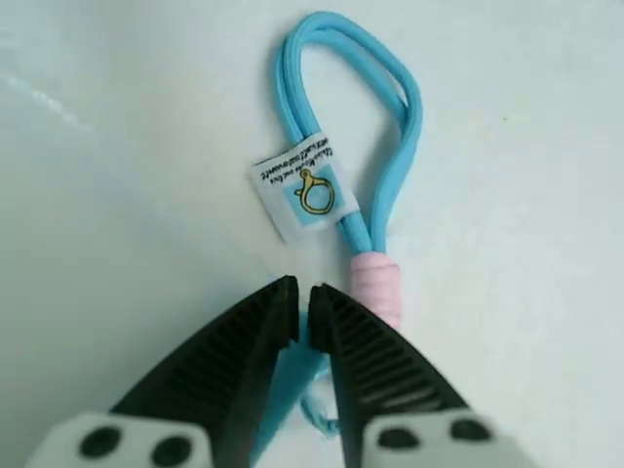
Q1. Report the point-to-point distance between the strap at (412, 119) and the spot at (185, 108). (in cm) Round it. Digits only.
A1. 8

Q2. Is the spot at (362, 194) less than 20 centimetres out from the lens?
A2. yes

Q3. Camera distance of the strap at (412, 119) in cm? Round it. Digits only.
A3. 16

